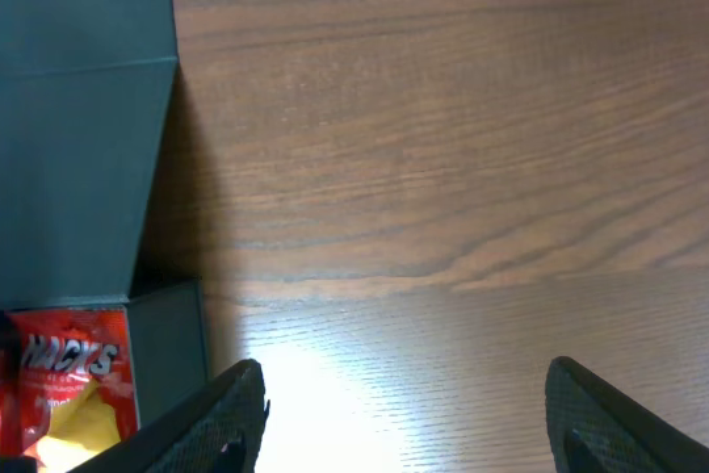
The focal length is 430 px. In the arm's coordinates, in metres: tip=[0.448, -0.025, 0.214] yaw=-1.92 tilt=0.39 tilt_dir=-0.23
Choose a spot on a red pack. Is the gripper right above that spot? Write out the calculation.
Red pack: pixel (75, 340)
Where the gripper would land: (415, 269)
Offset right in the image ≈ -0.222 m
Offset up in the image ≈ -0.045 m
Image right, in the arm's axes = (cos(yaw), sin(yaw)) = (cos(-1.92), sin(-1.92)) = (-0.342, -0.940)
Image up, in the arm's axes = (-sin(yaw), cos(yaw)) = (0.940, -0.342)
Move = offset right · image right + offset up · image up = -0.222 · (-0.342, -0.940) + (-0.045) · (0.940, -0.342) = (0.034, 0.224) m
Target = tip + move = (0.448, -0.025) + (0.034, 0.224) = (0.482, 0.199) m
Length of the move = √(0.034² + 0.224²) = 0.227 m
Lined up (within 0.02 m)? 0.227 ≥ 0.02, so no
